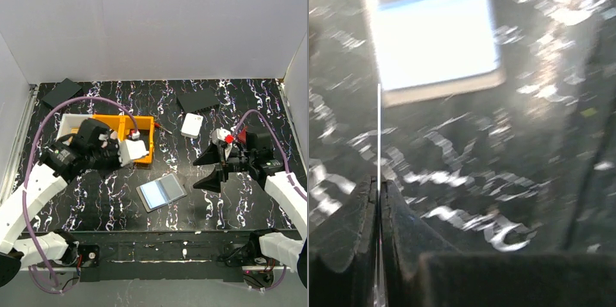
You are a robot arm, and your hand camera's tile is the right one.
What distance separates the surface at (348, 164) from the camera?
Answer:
34 centimetres
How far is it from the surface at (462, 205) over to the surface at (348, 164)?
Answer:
11 centimetres
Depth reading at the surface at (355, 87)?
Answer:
33 centimetres
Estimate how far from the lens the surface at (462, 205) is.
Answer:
35 centimetres
